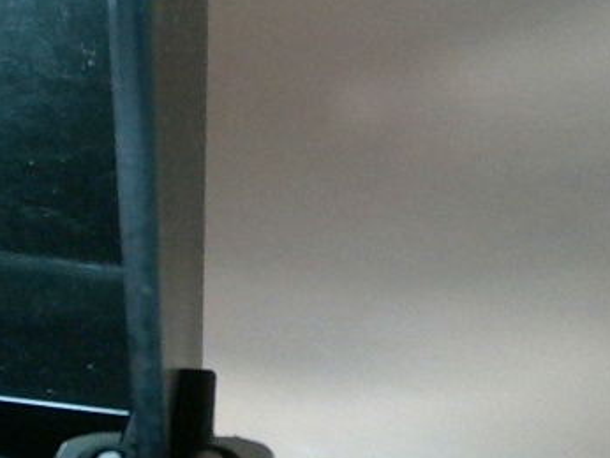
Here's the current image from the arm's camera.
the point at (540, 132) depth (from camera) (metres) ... 0.26
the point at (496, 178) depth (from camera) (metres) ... 0.27
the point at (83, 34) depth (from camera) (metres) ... 0.17
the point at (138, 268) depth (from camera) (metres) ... 0.10
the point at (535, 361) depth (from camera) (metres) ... 0.30
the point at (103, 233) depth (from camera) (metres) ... 0.20
